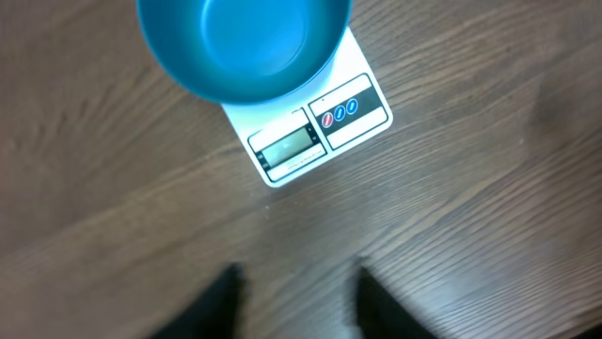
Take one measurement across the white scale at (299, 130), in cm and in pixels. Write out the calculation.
Real size ≈ 15.2 cm
Edges: (246, 148), (373, 75)
Size in the image = √((373 - 246)² + (148 - 75)²) = 146 px
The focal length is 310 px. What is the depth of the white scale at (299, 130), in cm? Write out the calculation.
Depth = focal length × real size / size in the image = 310 × 15.2 / 146 = 32.3 cm
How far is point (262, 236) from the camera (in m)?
0.352
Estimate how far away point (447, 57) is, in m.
0.327
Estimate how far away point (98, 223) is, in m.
0.361
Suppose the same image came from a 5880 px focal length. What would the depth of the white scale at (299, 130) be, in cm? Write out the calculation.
Depth = focal length × real size / size in the image = 5880 × 15.2 / 146 = 612.2 cm
